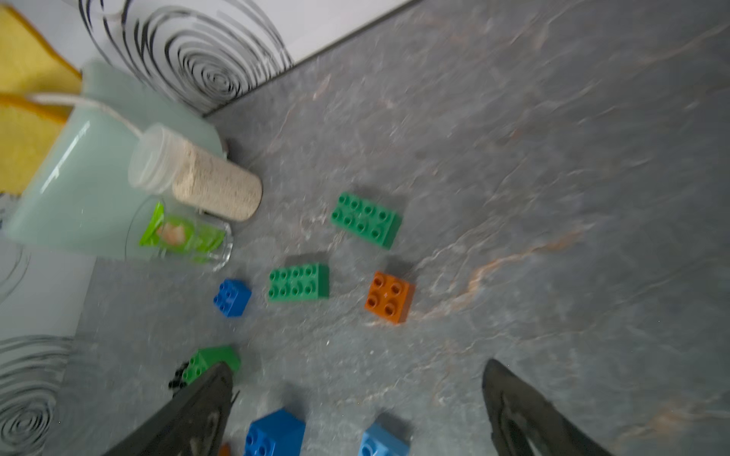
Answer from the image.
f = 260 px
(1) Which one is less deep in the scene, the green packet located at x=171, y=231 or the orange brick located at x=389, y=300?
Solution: the orange brick
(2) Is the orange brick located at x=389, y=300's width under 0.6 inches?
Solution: nope
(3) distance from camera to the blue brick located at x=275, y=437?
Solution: 21 centimetres
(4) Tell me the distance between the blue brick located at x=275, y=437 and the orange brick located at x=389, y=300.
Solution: 14 centimetres
